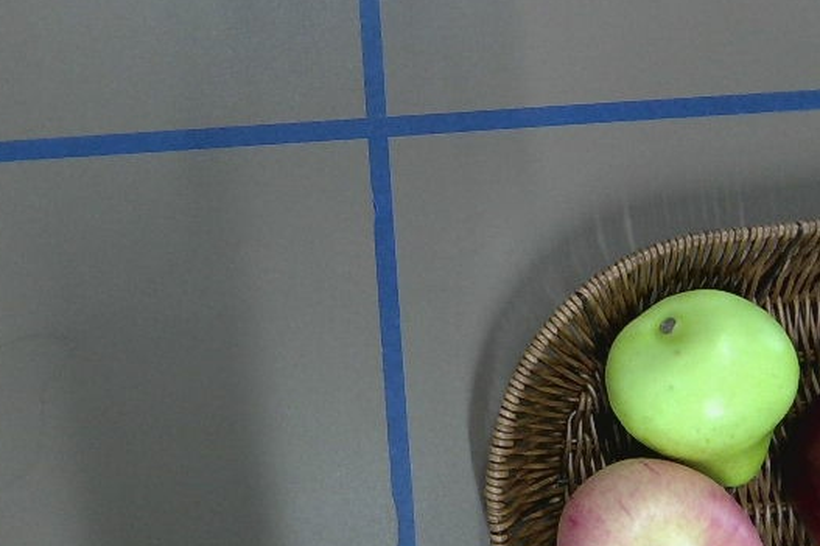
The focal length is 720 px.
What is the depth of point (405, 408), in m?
0.350
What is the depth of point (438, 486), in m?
0.350
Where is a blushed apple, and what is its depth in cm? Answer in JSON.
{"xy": [663, 543], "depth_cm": 27.4}
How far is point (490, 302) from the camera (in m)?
0.354
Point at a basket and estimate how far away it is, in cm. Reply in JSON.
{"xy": [523, 475], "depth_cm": 32.4}
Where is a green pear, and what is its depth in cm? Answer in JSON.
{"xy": [702, 381], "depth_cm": 28.7}
